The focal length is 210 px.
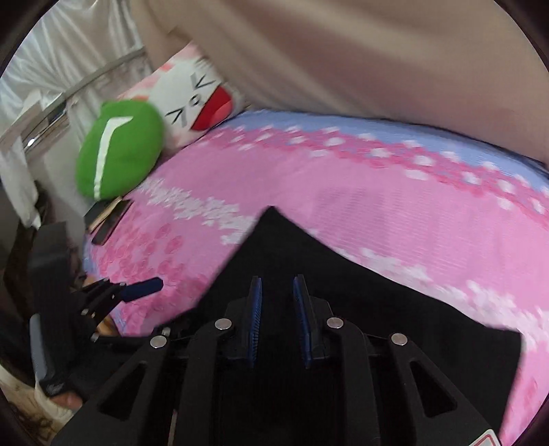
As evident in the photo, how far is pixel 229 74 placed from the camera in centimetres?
54.6

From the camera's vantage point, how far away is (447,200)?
240 millimetres

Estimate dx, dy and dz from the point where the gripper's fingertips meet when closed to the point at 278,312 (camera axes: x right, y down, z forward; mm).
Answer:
(2, 46, 74)

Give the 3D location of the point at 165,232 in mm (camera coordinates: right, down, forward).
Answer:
(-207, 3, 359)

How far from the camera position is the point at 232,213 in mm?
337

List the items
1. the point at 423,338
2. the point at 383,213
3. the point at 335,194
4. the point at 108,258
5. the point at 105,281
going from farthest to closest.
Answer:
1. the point at 108,258
2. the point at 335,194
3. the point at 383,213
4. the point at 105,281
5. the point at 423,338

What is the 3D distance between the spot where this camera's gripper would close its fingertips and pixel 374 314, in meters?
0.111

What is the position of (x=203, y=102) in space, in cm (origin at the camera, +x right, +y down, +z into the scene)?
(-23.5, -41.7, 57.4)

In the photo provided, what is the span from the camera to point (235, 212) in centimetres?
33.7

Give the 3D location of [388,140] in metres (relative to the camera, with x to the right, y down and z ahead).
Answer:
(0.236, -0.189, 0.371)

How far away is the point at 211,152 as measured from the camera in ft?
1.753

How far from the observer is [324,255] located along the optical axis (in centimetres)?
23.8

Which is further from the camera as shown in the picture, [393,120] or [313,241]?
[393,120]

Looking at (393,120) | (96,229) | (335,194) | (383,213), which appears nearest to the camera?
(383,213)

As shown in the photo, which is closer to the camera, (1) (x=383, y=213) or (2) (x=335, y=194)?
(1) (x=383, y=213)

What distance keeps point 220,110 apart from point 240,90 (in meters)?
0.097

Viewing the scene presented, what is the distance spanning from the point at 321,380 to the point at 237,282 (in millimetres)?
142

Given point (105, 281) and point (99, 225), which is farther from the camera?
point (99, 225)

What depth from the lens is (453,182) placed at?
10.10 inches

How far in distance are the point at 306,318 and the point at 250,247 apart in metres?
0.194

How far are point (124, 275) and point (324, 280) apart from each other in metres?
0.346

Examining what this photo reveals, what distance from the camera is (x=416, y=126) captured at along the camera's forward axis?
369 millimetres

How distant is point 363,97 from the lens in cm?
38.0

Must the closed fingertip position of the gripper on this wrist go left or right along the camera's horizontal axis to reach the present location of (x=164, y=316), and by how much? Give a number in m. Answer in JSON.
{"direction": "left", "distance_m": 0.149}

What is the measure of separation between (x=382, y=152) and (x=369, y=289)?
282mm

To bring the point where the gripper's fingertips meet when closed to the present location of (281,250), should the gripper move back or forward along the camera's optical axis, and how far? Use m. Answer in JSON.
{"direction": "forward", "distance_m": 0.129}

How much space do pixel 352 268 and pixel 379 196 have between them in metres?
0.130
